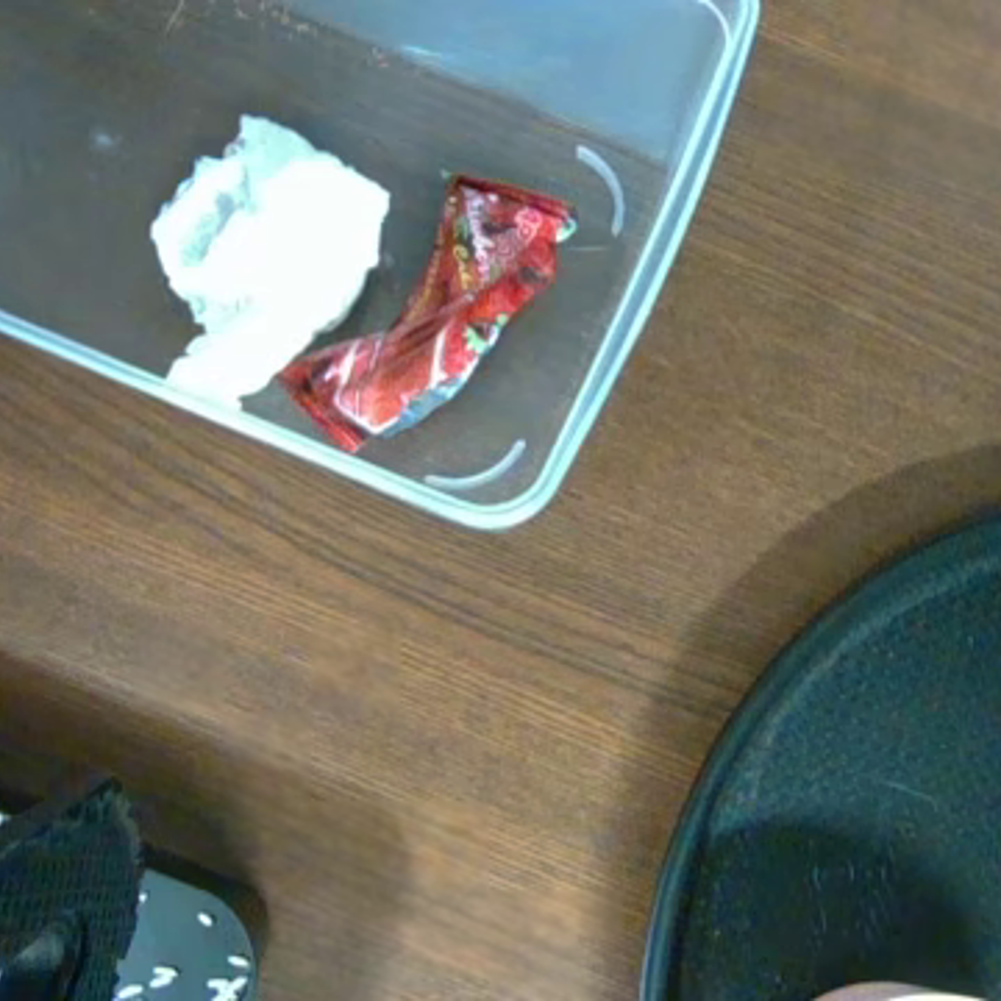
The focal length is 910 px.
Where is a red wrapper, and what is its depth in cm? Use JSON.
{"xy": [371, 385], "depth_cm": 29.8}
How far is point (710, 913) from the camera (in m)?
0.302
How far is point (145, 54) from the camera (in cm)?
35.0
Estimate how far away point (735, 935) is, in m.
0.301
